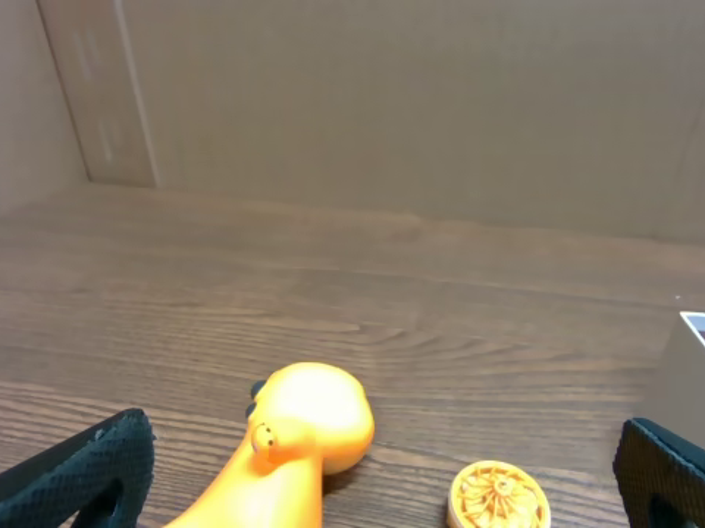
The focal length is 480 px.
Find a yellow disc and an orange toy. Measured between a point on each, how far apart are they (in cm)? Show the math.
Yellow disc: pixel (495, 493), depth ~ 24.8 cm
Orange toy: pixel (309, 430), depth ~ 23.3 cm
Difference across the image ~ 10.2 cm
Depth difference = 24.8 - 23.3 = 1.5 cm
Total distance = sqrt(difference across the image**2 + depth difference**2) = sqrt(10.2**2 + 1.5**2) = 10.3 cm
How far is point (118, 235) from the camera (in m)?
0.542
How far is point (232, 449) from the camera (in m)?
0.294
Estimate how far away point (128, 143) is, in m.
0.637
